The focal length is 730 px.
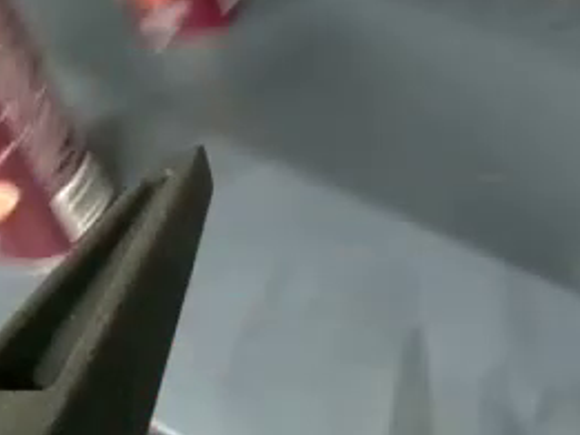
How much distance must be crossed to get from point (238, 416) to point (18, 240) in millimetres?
119

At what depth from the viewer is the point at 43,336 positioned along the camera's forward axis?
0.091 m

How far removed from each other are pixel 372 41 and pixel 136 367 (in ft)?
1.096

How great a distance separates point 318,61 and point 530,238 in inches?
6.04

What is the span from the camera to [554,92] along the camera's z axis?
14.62 inches

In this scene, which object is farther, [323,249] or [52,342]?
[323,249]

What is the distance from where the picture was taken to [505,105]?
1.218ft

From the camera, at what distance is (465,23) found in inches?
15.92

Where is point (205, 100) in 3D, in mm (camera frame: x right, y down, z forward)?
(-42, -62, 398)

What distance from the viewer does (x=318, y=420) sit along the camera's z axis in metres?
0.303

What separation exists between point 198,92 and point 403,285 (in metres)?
0.156

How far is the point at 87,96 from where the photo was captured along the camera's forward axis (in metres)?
0.405

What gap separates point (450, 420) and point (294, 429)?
0.207 feet

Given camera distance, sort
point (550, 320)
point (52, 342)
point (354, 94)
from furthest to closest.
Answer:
point (354, 94) → point (550, 320) → point (52, 342)

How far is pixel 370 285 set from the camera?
0.330 meters

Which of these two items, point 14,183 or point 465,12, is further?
point 465,12

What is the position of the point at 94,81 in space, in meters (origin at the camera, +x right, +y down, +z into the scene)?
(-0.100, -0.073, 0.410)

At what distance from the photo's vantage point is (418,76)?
1.273 ft

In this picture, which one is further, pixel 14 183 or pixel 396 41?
pixel 396 41

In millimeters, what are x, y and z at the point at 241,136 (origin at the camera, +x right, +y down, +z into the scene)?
(-23, -41, 382)

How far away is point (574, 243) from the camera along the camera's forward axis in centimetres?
32.5

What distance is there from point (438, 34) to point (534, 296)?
166 mm

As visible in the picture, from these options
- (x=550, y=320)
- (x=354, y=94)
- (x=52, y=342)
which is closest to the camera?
(x=52, y=342)
